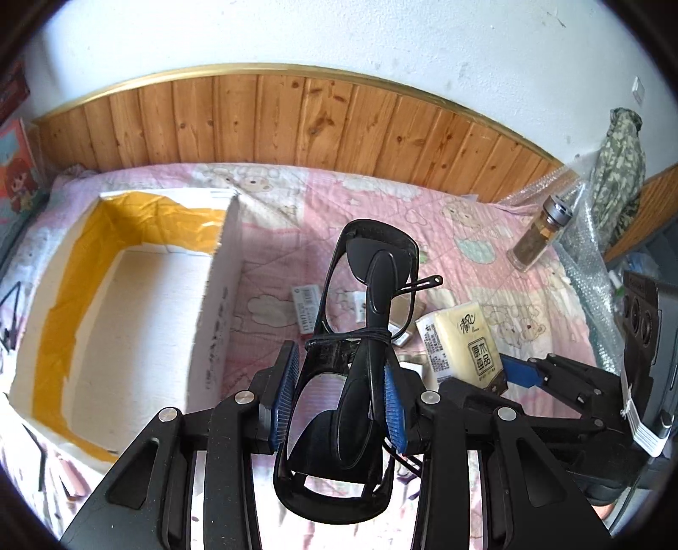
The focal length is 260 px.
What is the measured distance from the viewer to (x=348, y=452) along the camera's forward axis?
0.08m

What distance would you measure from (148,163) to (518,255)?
889 millimetres

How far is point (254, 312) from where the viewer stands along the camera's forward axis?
31.9 centimetres

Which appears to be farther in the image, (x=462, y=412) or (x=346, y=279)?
(x=346, y=279)

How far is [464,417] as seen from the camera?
70 mm

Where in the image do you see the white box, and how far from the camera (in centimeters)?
[126, 321], 26.6 centimeters

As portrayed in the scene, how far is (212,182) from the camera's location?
1.514 feet

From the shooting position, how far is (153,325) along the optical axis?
274 millimetres

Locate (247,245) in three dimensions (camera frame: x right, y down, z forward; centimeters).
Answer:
(-13.3, -5.3, 37.9)

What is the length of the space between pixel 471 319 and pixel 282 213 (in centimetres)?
36.0

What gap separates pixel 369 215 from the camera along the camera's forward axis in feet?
1.56

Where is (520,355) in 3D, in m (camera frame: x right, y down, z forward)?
(0.313, 0.126, 0.348)

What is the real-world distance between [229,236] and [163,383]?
18.8 cm

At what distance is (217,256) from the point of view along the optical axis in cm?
21.6

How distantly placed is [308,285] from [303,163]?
1.084ft

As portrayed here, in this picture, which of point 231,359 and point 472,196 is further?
point 472,196

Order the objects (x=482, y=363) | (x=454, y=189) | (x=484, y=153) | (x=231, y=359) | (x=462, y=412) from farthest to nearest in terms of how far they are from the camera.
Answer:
(x=454, y=189), (x=484, y=153), (x=231, y=359), (x=482, y=363), (x=462, y=412)

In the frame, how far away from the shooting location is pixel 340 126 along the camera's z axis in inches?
18.46
